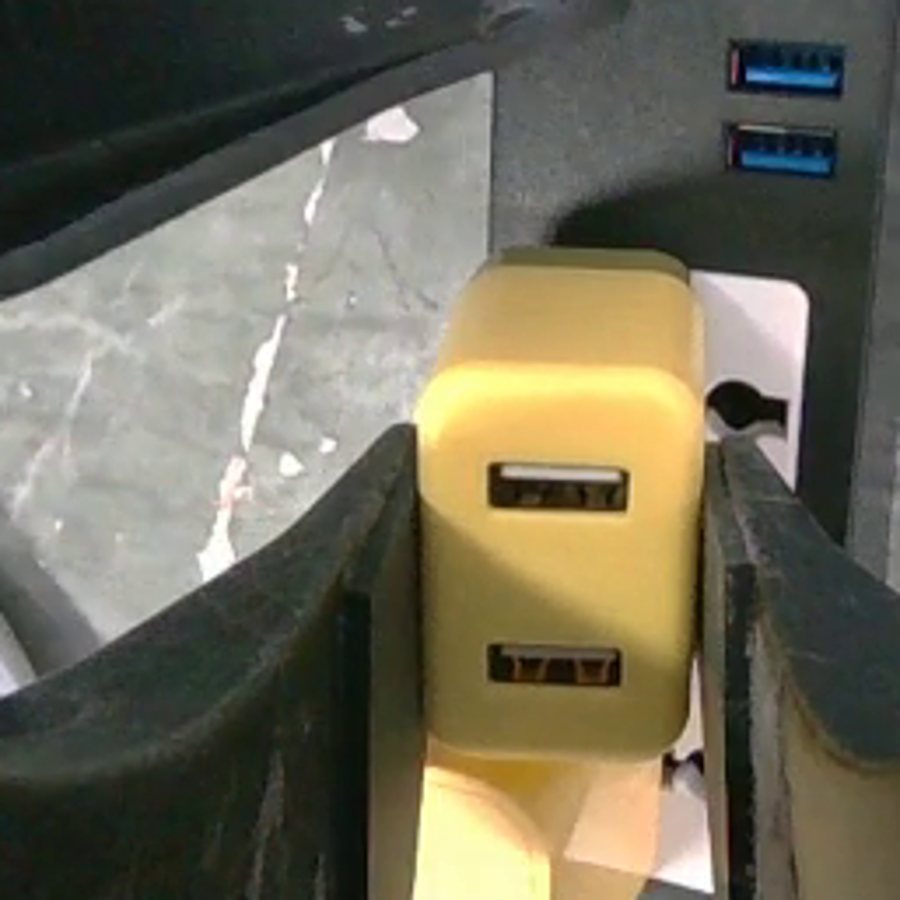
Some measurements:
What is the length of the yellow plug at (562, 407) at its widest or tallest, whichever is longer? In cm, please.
5 cm
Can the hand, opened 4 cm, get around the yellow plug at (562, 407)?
Yes
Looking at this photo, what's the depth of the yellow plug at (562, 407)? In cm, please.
13 cm
